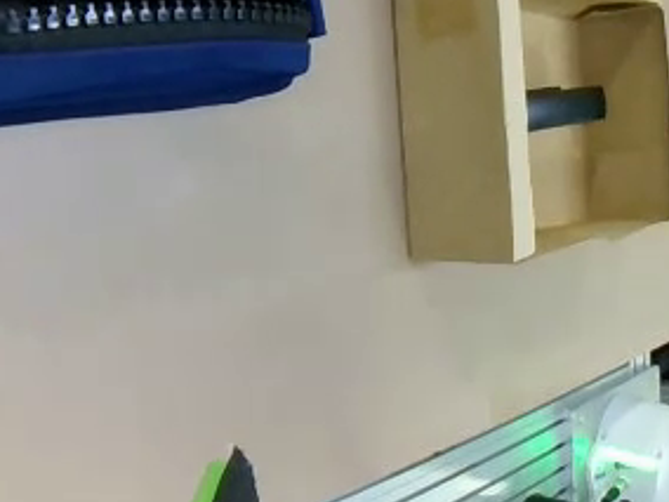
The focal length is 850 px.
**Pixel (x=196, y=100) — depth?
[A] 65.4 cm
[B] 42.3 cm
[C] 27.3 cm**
B

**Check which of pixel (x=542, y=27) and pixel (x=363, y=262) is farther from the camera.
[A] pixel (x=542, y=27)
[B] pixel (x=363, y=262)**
A

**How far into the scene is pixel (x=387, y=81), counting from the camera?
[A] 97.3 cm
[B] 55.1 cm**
B

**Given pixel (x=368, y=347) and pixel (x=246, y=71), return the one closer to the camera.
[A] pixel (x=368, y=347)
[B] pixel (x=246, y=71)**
B

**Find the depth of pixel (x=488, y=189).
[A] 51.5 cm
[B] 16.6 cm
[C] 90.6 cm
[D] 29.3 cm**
A

